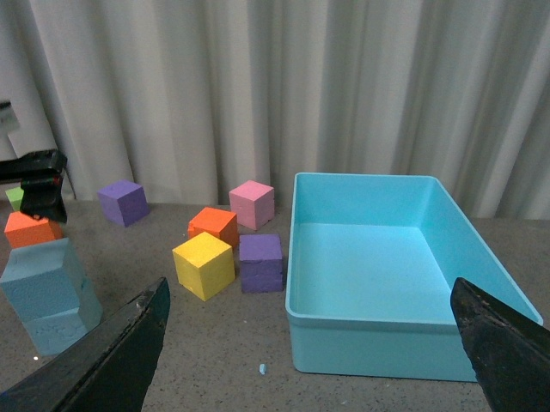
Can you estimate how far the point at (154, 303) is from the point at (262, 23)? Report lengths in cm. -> 58.0 cm
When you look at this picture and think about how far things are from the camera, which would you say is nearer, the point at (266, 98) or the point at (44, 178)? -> The point at (44, 178)
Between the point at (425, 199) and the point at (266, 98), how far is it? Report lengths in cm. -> 33.7 cm
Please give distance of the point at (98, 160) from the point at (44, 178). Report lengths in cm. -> 37.6 cm
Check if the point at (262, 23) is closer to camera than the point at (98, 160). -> Yes
